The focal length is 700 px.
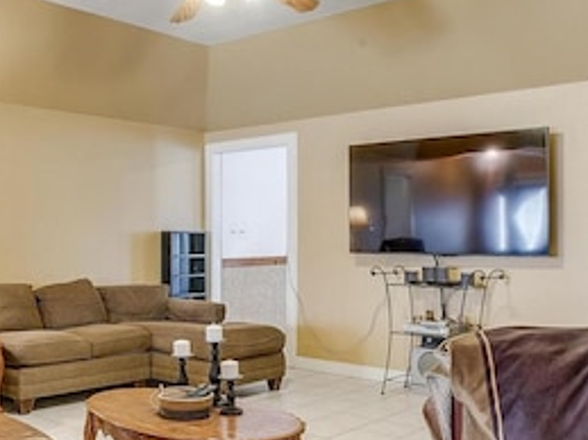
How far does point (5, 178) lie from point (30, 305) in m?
1.10

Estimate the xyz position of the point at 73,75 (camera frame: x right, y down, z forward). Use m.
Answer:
(-1.83, -1.19, 5.62)

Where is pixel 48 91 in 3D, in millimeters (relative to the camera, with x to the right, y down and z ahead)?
(-2047, -1066, 5613)

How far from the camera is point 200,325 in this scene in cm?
551

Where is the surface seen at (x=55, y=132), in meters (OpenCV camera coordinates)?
(-2.07, -0.76, 5.83)

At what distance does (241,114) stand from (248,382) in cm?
270

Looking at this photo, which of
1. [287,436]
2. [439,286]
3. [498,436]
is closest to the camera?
[498,436]

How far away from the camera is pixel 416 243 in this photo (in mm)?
5693

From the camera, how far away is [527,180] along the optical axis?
5.23 meters

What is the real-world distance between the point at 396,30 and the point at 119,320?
3113mm

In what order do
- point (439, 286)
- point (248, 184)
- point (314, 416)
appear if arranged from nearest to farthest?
point (314, 416) < point (439, 286) < point (248, 184)

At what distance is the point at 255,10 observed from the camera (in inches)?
212

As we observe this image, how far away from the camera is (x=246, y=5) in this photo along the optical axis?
5.27 m

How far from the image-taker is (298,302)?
651 cm

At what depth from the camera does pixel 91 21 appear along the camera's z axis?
529 centimetres

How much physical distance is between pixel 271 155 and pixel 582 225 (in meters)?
3.54

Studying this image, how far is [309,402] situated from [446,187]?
1924mm

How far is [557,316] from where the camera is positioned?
5.27 metres

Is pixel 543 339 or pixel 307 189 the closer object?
pixel 543 339

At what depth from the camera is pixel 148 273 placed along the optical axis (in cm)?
662

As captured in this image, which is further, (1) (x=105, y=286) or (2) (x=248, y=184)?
(2) (x=248, y=184)

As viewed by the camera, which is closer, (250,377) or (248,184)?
(250,377)

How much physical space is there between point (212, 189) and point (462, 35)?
2.88 metres
